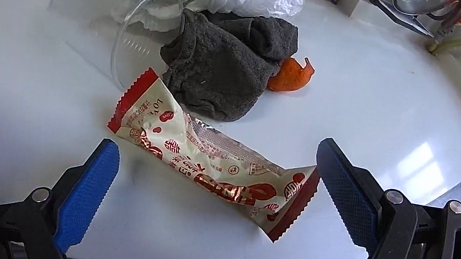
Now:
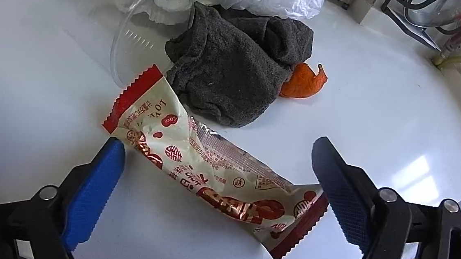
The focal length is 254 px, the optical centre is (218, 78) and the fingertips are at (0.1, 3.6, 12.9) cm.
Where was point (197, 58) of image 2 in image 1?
[188, 60]
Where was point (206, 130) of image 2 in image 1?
[202, 125]
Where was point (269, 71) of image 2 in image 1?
[255, 67]
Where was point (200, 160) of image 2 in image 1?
[197, 151]
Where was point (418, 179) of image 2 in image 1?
[421, 168]
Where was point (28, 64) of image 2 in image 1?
[34, 75]
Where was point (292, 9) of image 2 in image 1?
[274, 8]
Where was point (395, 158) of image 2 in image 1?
[392, 146]
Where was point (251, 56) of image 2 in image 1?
[237, 55]
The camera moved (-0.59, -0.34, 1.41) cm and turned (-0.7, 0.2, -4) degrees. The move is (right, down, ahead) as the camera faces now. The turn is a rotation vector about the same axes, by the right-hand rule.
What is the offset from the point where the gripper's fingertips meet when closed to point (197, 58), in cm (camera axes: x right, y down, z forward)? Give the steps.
Match in image 1: (188, 60)
Lens distortion: small
With the camera's turn undone = (188, 60) rotated by (0.7, -0.2, 4) degrees = (189, 55)
Parallax in x = 189 - 197 = -8 px, too small to triangulate
Depth by eye ≈ 13.8 cm
Right of the camera = (x - centre x) * depth / focal length = (197 - 218) * 13.8 / 254 = -1.1 cm
Down from the camera = (y - centre y) * depth / focal length = (58 - 78) * 13.8 / 254 = -1.1 cm
From the fingertips = (right, down, depth) - fingertips = (-1.1, -1.1, 13.8) - (0.1, 3.6, 12.9) = (-1.2, -4.7, 0.9) cm
Between the fingers? no
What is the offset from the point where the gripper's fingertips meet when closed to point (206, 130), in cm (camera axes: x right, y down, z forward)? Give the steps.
Match in image 1: (202, 125)
Lens distortion: small
With the camera's turn undone = (202, 125) rotated by (0.7, -0.2, 4) degrees = (198, 121)
Parallax in y = 121 - 130 = -9 px, too small to triangulate
Depth by eye ≈ 14.1 cm
Right of the camera = (x - centre x) * depth / focal length = (206 - 218) * 14.1 / 254 = -0.7 cm
Down from the camera = (y - centre y) * depth / focal length = (130 - 78) * 14.1 / 254 = 2.9 cm
From the fingertips = (right, down, depth) - fingertips = (-0.7, 2.9, 14.1) - (0.1, 3.6, 12.9) = (-0.8, -0.7, 1.2) cm
Between the fingers? maybe
